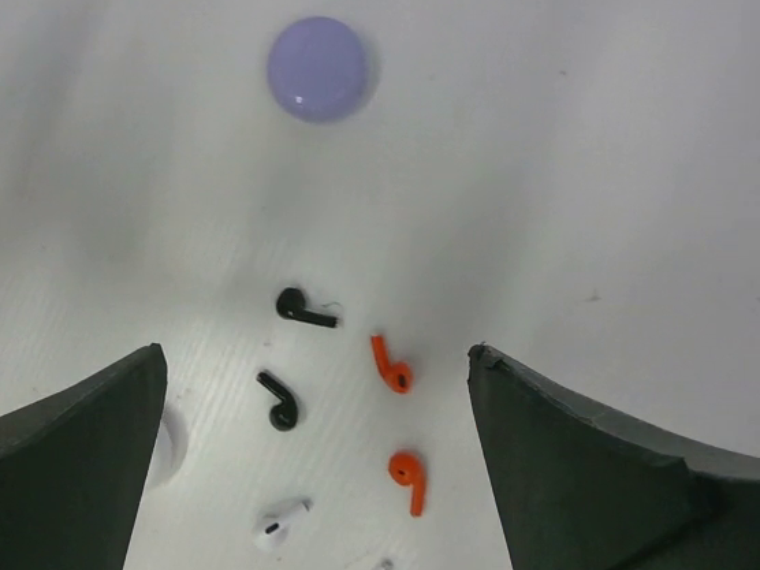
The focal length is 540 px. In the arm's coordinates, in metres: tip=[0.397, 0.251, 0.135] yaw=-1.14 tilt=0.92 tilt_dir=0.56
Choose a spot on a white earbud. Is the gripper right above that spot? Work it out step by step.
White earbud: at (272, 529)
Spot straight below the gripper: (359, 333)
Error right in the picture ~ -0.045 m
Error up in the picture ~ -0.099 m
Picture right, in the arm's axes = (cos(yaw), sin(yaw)) = (cos(-1.14), sin(-1.14)) = (0.418, -0.909)
Picture up, in the arm's axes = (-sin(yaw), cos(yaw)) = (0.909, 0.418)
Move = error right * picture right + error up * picture up = -0.045 * (0.418, -0.909) + (-0.099) * (0.909, 0.418) = (-0.109, 0.000) m
Target = tip + move = (0.397, 0.251) + (-0.109, 0.000) = (0.288, 0.251) m
Length of the move = sqrt((-0.109)**2 + 0.000**2) = 0.109 m
Lined up (within 0.02 m)? 0.109 >= 0.02, so no
